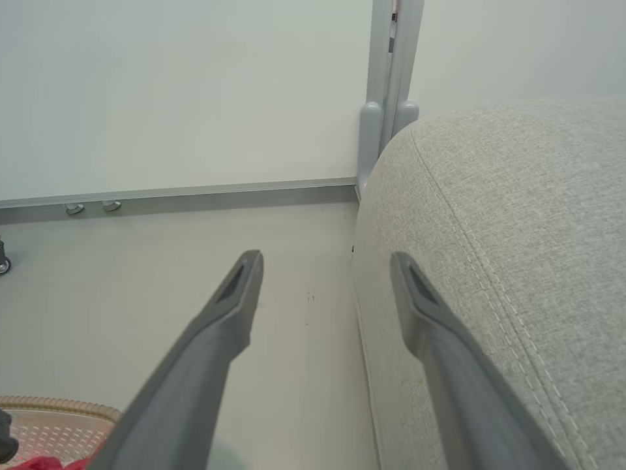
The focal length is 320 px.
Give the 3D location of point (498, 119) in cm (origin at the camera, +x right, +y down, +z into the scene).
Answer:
(15.2, -9.5, 25.8)

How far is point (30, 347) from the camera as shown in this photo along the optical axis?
479 millimetres

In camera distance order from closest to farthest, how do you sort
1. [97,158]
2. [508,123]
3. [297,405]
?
1. [508,123]
2. [297,405]
3. [97,158]

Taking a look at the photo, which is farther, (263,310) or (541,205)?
(263,310)

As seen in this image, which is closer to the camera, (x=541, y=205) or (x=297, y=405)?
(x=541, y=205)

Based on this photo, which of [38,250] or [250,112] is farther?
[38,250]

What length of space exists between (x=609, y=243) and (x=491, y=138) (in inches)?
4.63

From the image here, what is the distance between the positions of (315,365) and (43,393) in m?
0.380

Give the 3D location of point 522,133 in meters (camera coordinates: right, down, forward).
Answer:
(0.156, -0.076, 0.233)

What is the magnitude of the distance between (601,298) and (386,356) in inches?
5.39

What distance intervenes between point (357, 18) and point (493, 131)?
339 mm

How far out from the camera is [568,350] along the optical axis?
13.0 cm

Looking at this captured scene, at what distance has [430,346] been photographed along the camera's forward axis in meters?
0.077

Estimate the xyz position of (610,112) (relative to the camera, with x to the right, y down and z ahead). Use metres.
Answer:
(0.239, -0.098, 0.244)

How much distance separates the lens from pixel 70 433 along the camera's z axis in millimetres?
307

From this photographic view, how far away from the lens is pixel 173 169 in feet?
2.037

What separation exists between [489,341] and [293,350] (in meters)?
0.356

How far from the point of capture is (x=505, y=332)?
14.8 centimetres

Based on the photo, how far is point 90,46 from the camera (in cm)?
46.6

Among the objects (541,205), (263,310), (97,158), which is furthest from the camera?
(97,158)

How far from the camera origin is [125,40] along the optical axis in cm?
46.6

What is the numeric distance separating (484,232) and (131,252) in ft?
2.071

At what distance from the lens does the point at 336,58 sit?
50.4 cm
